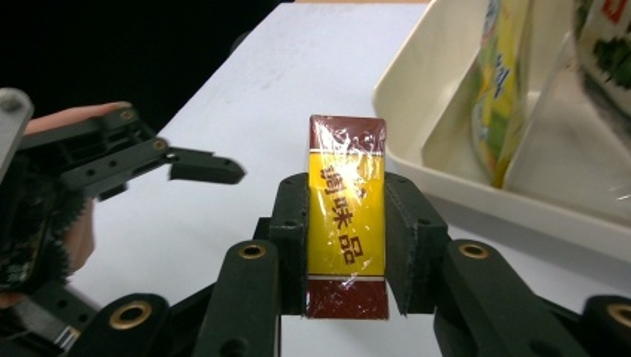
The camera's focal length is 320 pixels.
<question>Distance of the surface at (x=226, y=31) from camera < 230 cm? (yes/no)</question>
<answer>Yes.</answer>
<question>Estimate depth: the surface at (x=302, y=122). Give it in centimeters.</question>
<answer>36.2 cm.</answer>
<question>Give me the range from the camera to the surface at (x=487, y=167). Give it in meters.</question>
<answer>0.201 m.</answer>
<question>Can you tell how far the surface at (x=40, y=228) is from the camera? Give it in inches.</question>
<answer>5.4 in.</answer>
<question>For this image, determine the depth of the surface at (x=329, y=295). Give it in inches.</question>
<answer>3.6 in.</answer>
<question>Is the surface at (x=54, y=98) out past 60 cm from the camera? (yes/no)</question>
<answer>Yes.</answer>
